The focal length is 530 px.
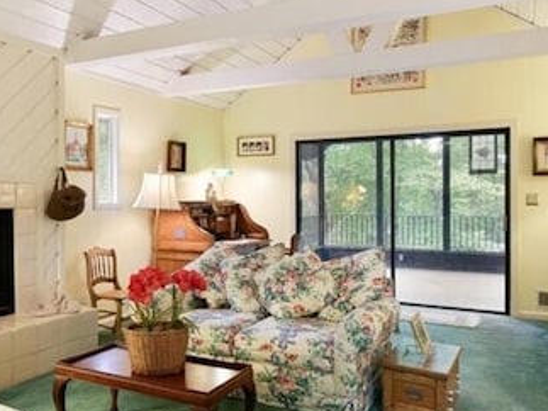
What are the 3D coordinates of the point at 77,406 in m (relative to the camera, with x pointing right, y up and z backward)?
(-1.23, -1.25, -3.18)

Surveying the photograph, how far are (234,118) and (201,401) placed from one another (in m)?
5.38

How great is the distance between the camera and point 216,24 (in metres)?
3.79

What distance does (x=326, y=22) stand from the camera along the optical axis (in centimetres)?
349

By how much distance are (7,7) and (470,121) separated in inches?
186

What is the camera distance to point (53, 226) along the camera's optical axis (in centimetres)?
447

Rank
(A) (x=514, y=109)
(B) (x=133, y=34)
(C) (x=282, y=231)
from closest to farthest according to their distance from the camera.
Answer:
(B) (x=133, y=34) < (A) (x=514, y=109) < (C) (x=282, y=231)

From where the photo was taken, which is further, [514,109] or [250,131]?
[250,131]

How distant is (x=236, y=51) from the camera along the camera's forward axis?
6.20 meters

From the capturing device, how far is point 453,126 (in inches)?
241

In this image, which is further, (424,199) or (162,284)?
(424,199)

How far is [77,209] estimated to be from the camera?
448 cm

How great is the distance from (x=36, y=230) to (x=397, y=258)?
412cm

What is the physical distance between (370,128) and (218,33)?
316 centimetres

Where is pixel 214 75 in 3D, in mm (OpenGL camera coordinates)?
(-645, 1372, -5599)

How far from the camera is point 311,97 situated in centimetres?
679

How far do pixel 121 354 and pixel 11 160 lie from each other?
2080 mm

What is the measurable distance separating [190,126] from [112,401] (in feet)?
13.8

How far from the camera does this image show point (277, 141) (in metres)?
7.01

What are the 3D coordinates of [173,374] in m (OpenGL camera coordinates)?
(-0.50, -0.82, -2.55)

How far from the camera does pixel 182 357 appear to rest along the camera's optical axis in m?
2.61

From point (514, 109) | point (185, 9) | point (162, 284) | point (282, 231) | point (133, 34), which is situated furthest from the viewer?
point (282, 231)

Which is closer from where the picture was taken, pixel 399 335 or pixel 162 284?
pixel 162 284
